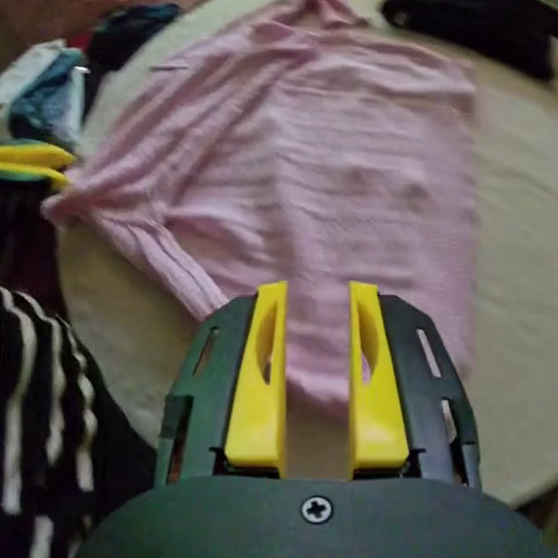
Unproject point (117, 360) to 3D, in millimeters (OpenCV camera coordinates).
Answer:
(-169, 81, 268)

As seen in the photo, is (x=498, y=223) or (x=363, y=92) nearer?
(x=498, y=223)

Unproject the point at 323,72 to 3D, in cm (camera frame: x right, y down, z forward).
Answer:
(4.8, -25.8, 30.6)

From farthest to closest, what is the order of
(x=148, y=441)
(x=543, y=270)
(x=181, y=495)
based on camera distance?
(x=148, y=441)
(x=543, y=270)
(x=181, y=495)

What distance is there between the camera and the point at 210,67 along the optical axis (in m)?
0.352

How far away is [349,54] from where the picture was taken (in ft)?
1.026

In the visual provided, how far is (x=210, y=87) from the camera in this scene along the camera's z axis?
1.113 feet

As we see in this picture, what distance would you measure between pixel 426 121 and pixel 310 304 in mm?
232

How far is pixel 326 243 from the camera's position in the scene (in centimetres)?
23.0

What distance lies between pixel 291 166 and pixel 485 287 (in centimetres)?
20.6

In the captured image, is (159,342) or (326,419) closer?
(326,419)

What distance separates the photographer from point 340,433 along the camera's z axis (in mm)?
202

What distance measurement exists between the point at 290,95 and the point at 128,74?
364 mm

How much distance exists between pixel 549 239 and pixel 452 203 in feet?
0.356

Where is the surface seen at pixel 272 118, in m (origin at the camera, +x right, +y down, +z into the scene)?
(-0.010, -0.180, 0.297)

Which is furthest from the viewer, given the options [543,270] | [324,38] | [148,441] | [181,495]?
[324,38]

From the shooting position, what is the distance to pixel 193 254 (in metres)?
0.263

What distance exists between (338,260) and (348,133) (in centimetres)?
14.2

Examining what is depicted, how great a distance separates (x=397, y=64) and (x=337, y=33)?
115 mm

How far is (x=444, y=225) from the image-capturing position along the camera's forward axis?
0.725 feet

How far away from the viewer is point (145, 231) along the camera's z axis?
0.888 feet

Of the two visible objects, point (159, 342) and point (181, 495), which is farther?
point (159, 342)

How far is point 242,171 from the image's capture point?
10.45 inches
